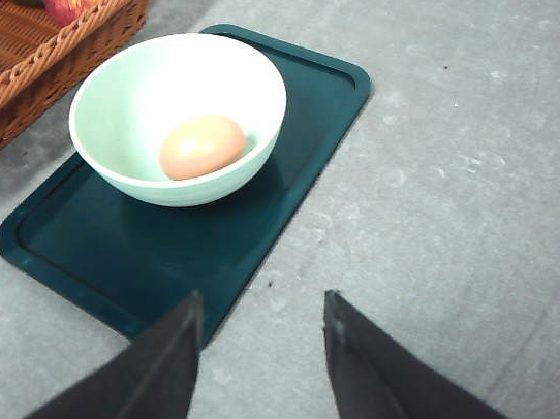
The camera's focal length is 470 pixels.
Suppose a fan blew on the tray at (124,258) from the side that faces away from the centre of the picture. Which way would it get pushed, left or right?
right
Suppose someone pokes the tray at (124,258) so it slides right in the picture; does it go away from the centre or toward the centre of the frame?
toward the centre
